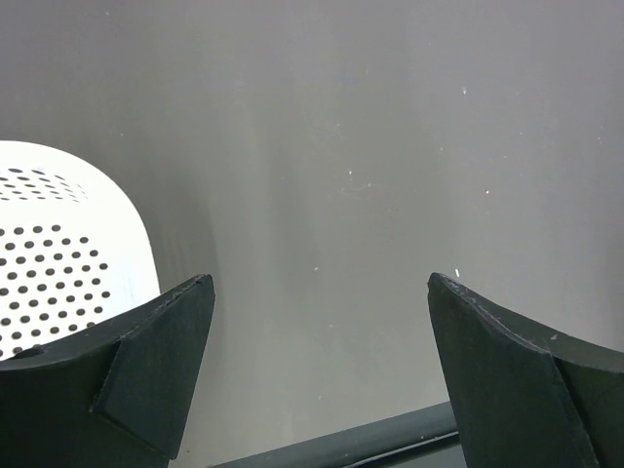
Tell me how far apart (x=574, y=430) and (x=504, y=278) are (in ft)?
1.154

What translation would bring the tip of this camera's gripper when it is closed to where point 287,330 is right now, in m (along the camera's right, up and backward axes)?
(-0.026, -0.062, -0.173)

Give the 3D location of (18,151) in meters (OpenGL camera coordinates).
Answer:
(-0.165, 0.046, -0.208)

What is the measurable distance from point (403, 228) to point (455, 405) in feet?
0.815

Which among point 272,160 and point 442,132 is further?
point 442,132

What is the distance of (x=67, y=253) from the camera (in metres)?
0.282

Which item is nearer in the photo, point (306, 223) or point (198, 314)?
point (198, 314)

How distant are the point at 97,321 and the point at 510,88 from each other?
1.468ft

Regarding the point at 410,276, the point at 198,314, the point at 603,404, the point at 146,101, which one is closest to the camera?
the point at 603,404

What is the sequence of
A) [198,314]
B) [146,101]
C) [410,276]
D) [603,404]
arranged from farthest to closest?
[410,276]
[146,101]
[198,314]
[603,404]

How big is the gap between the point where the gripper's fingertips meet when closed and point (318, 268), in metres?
0.184

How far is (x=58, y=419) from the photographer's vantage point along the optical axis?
0.208 ft

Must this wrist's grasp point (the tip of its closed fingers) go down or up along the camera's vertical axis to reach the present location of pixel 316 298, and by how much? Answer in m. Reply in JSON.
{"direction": "down", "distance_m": 0.037}

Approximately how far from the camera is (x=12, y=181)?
23.7 centimetres

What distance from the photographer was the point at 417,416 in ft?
1.152

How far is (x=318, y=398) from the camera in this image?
32.6 centimetres

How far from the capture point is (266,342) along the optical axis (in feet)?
1.041

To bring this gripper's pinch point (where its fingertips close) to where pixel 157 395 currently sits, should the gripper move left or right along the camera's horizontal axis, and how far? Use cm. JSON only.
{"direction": "left", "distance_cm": 4.3}

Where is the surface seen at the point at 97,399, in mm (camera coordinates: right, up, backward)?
(-43, -32, -74)

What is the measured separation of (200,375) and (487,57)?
1.363ft

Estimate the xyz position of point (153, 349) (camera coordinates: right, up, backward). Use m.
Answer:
(-0.042, -0.029, -0.097)

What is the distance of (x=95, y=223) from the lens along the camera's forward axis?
0.284m

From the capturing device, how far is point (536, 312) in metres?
0.391

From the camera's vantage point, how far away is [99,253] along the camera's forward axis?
287 millimetres

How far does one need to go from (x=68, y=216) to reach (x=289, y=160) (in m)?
0.177

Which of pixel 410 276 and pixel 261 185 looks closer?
pixel 261 185

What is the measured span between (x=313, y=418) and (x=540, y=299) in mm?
262
